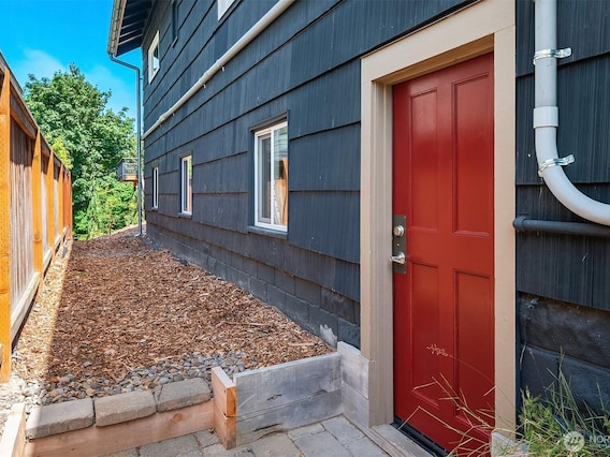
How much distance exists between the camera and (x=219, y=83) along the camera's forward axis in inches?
224

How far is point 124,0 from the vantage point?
360 inches

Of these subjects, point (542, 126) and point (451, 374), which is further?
point (451, 374)

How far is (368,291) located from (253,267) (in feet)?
7.44

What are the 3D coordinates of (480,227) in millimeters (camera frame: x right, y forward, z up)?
(805, 2157, 2)

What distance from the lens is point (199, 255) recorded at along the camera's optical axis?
695 cm

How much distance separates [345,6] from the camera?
300cm

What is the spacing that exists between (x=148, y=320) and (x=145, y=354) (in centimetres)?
92

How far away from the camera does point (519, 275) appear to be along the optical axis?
184cm

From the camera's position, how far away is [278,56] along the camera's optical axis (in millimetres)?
4016

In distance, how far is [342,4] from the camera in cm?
303

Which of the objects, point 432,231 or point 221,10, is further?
point 221,10

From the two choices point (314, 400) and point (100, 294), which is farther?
point (100, 294)

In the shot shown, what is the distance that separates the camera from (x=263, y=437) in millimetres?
2682

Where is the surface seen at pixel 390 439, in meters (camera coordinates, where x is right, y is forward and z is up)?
(0.47, 2.58, -1.15)

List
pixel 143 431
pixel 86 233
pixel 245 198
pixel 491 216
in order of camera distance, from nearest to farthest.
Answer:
pixel 491 216
pixel 143 431
pixel 245 198
pixel 86 233

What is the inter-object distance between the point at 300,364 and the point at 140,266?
514 cm

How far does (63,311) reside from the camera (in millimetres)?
4439

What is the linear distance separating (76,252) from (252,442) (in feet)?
26.5

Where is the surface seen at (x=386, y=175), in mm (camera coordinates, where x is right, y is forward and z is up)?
(463, 2698, 303)

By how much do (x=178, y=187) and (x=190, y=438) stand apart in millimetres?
5910

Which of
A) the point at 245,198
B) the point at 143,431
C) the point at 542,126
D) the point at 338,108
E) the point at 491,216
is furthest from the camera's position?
the point at 245,198

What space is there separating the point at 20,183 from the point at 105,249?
6084mm
